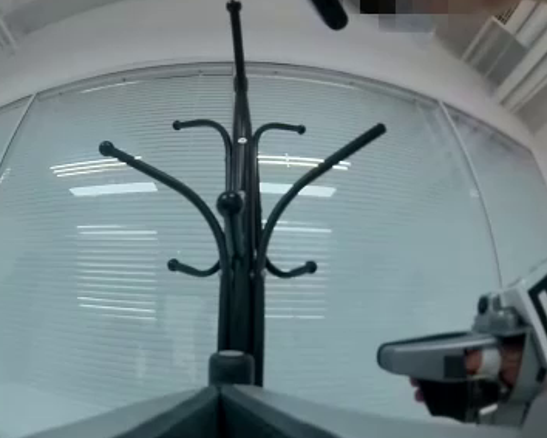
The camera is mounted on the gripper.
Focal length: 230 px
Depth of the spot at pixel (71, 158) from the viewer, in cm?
84.9 centimeters
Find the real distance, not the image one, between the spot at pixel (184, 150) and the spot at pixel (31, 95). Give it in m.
1.369 meters
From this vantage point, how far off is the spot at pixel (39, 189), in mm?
751 millimeters
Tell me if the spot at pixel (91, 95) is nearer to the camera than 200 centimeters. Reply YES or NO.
YES
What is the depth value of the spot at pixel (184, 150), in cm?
93.9 centimeters
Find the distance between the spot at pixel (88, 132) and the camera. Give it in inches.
36.5 inches
